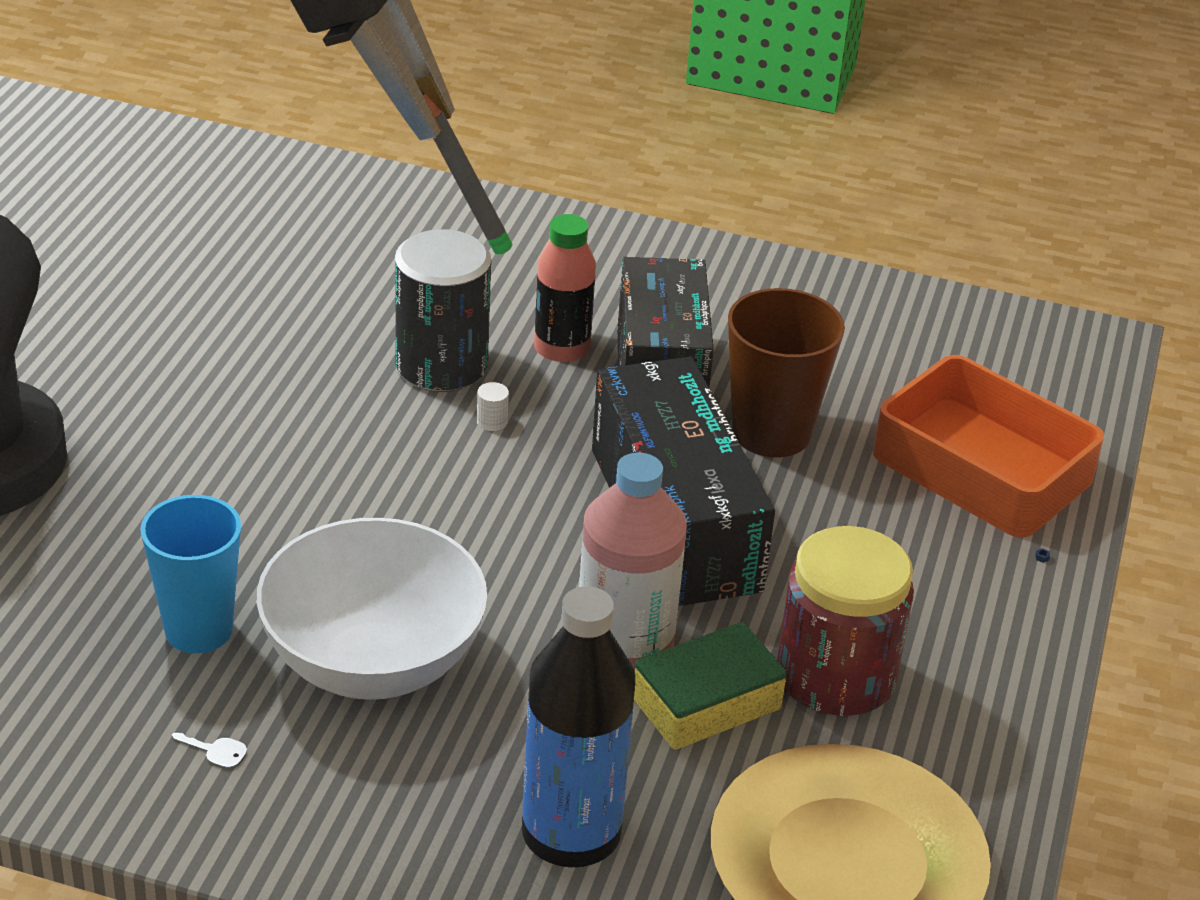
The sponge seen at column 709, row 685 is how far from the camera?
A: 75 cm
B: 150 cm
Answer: B
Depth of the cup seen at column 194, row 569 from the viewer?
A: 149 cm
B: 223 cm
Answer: A
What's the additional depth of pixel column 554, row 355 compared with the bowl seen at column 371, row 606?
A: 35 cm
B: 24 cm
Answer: B
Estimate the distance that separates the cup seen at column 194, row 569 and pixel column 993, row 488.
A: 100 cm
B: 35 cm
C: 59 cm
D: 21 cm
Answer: C
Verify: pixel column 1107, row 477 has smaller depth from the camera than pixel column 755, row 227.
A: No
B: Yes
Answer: B
